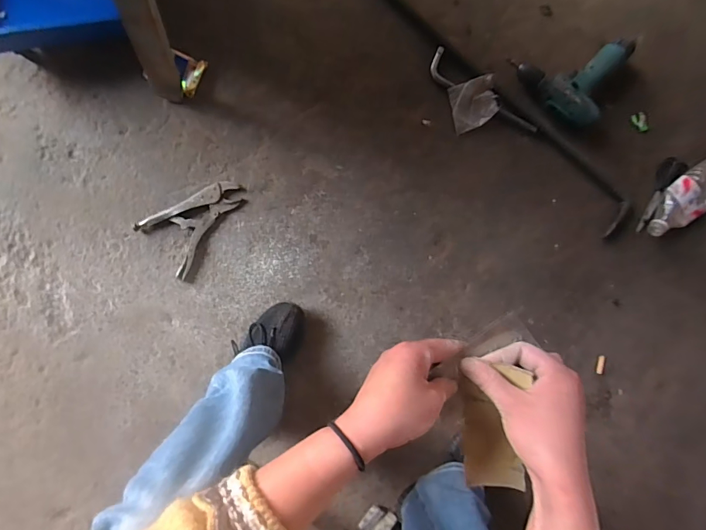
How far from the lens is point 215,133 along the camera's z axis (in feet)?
2.649

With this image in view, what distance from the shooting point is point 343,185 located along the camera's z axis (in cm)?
82.0

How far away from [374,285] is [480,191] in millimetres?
281

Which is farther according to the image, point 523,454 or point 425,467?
point 425,467

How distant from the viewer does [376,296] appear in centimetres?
82.0

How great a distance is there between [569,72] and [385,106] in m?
0.350

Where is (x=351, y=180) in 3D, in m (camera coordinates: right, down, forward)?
(-0.004, -0.165, 0.819)

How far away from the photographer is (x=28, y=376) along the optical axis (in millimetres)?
782

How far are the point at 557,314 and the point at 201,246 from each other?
70.7 cm

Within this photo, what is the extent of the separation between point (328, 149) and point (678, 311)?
29.33 inches

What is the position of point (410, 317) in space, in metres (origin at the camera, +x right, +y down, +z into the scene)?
(0.113, 0.104, 0.826)

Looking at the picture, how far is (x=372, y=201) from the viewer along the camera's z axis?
822 mm

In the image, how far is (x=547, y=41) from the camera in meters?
0.829

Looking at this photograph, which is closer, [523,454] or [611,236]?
[523,454]

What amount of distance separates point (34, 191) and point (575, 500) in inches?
38.27

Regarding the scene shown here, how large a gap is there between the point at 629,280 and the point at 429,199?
1.385ft

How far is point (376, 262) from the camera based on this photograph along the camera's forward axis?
0.822m

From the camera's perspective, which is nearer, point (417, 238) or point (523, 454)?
point (523, 454)

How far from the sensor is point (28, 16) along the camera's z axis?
30.32 inches

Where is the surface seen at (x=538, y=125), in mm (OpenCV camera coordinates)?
(359, -269, 822)

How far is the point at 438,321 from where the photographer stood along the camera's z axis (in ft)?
2.720
